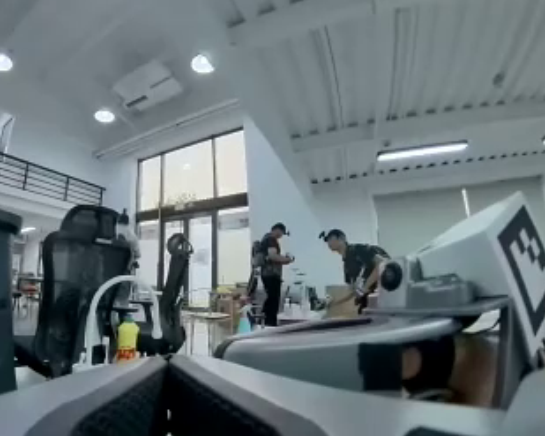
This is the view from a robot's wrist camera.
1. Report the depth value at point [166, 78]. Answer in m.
4.77 metres
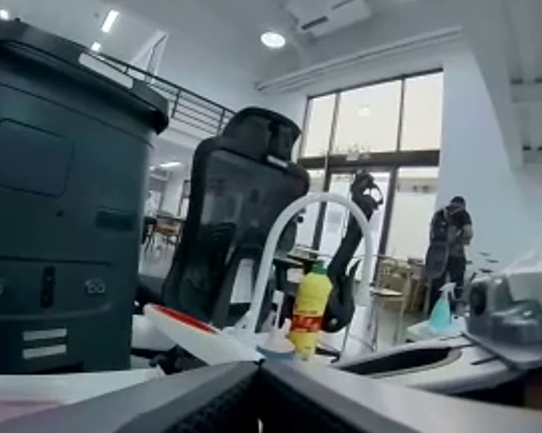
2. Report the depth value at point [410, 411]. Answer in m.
0.07 metres
